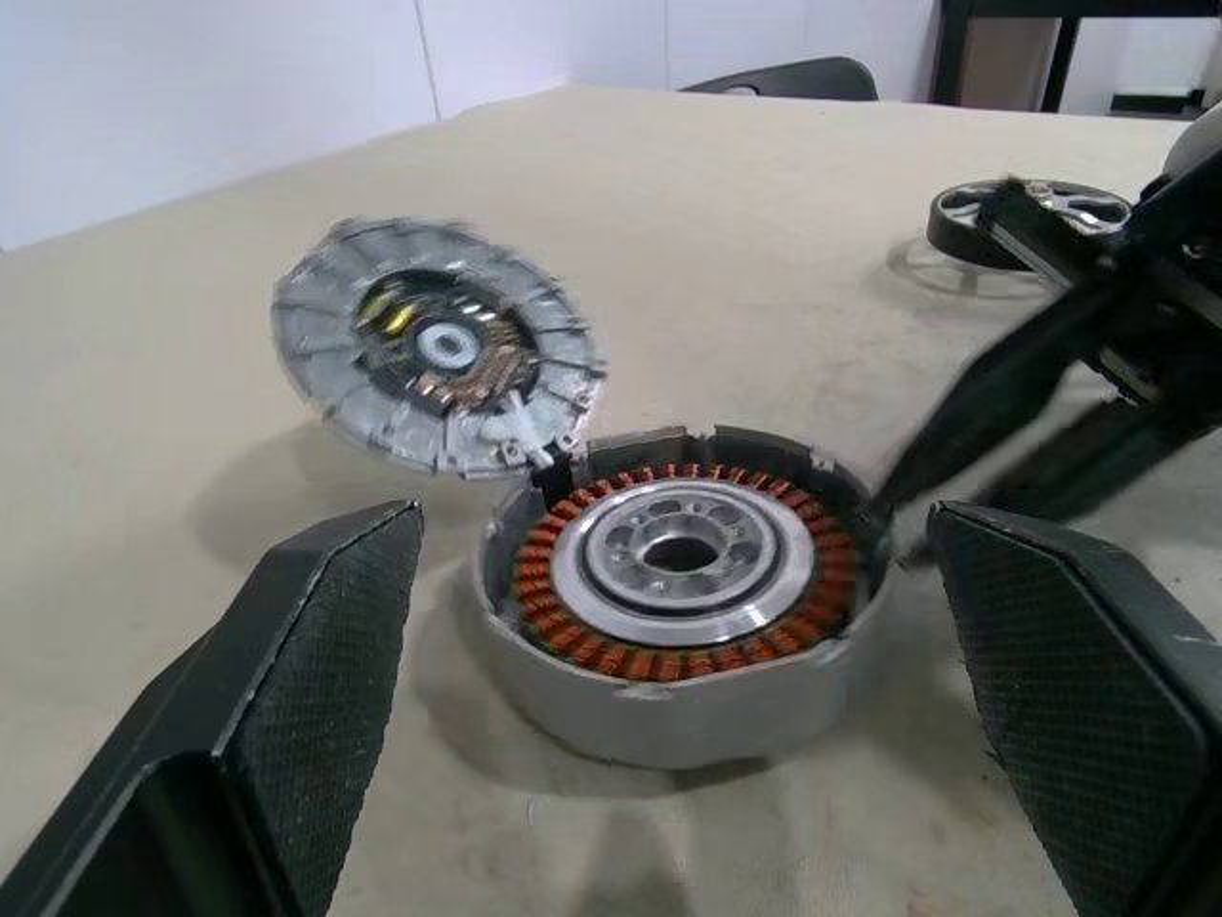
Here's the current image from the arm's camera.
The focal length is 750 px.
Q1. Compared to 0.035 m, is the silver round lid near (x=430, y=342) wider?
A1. Yes

